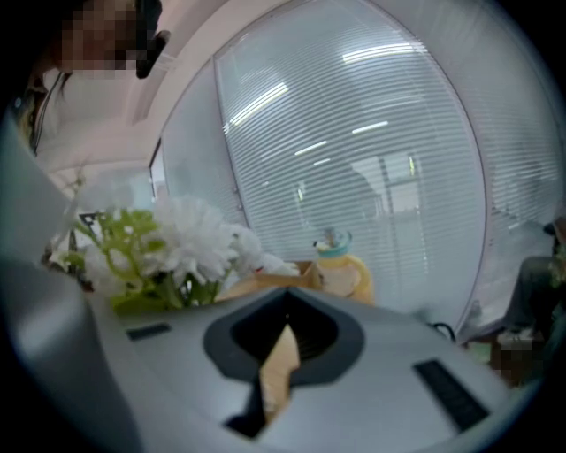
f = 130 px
**Question:** Tell me the distance from the camera to the point at (177, 137). In cm, please. No need to be exact.
**Answer:** Approximately 91 centimeters

**Question:** distance from camera to the point at (341, 129) in cm? No need to be exact.
**Answer:** Approximately 41 centimeters

**Question:** Is the point at (274, 126) in front of the point at (396, 281), as seen from the camera? Reply YES or NO.
**Answer:** NO

**Question:** Next, the distance between the point at (274, 126) and the point at (396, 281). In cm, please. No need to be exact.
**Answer:** Approximately 84 centimeters

